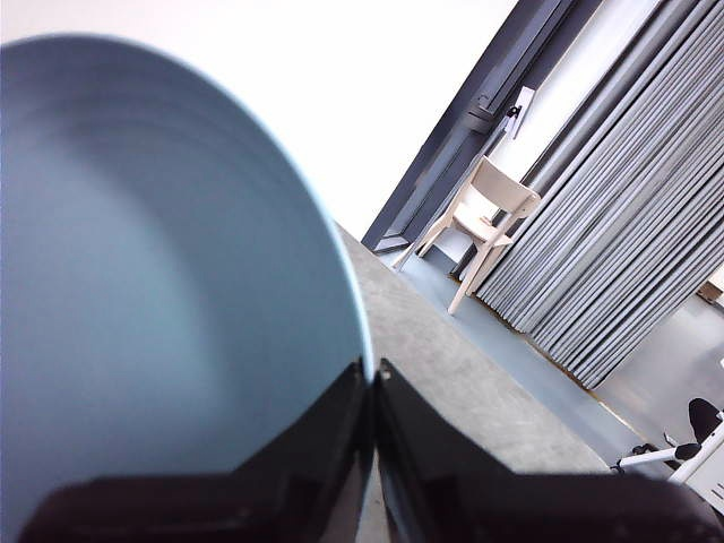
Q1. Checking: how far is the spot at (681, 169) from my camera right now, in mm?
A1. Looks like 3007 millimetres.

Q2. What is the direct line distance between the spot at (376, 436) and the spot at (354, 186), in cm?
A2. Roughly 125.3 centimetres.

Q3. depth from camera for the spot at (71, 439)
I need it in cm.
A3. 16.9 centimetres from the camera.

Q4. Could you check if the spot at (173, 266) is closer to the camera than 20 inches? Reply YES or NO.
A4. YES

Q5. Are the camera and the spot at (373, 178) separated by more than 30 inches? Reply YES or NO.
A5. YES

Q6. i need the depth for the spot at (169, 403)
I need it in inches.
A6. Around 6.7 inches.

